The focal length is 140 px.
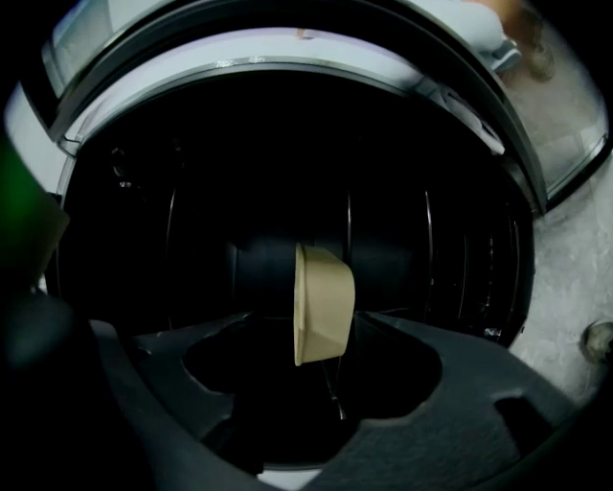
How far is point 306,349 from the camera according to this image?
74 millimetres

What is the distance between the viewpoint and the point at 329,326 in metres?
0.075
